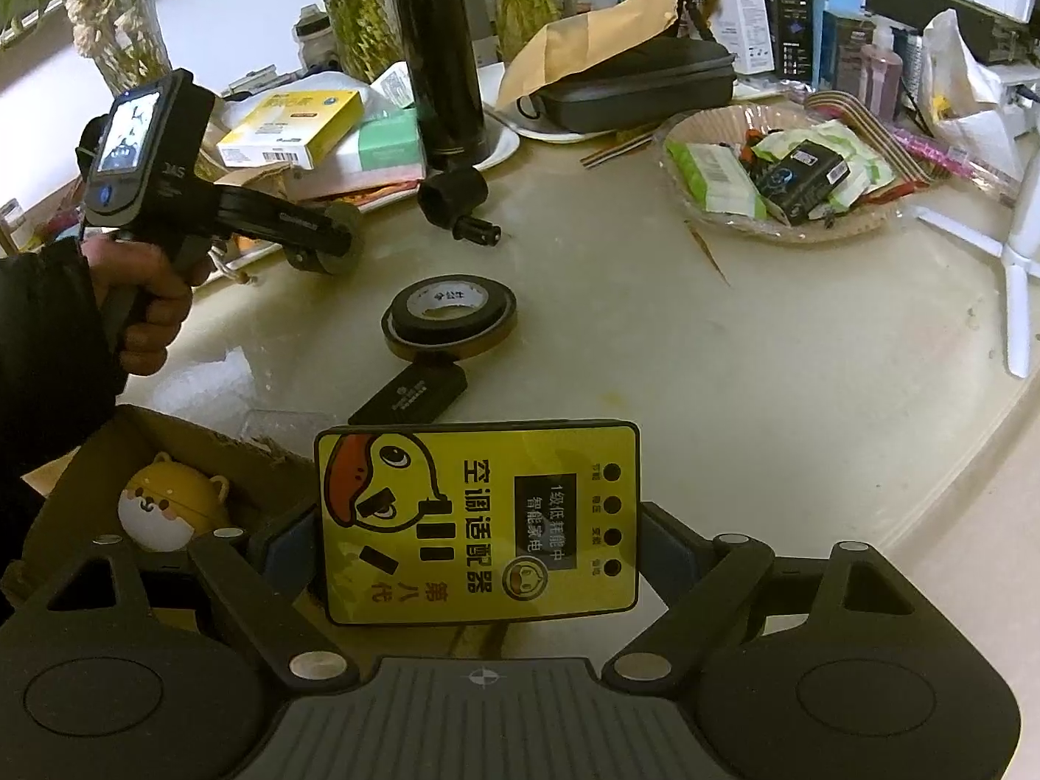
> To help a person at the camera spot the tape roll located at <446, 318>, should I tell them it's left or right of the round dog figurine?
Right.
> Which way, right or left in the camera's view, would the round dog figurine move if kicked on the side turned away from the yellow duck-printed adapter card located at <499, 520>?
Right.
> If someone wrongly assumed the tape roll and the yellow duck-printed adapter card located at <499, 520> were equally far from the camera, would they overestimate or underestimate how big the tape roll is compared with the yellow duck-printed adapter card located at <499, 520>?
Underestimate.
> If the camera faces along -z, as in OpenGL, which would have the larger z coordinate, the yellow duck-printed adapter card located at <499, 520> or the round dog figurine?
The yellow duck-printed adapter card.
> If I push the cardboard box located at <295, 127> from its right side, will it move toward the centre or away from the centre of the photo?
Away from the centre.
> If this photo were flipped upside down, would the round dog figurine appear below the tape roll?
No.
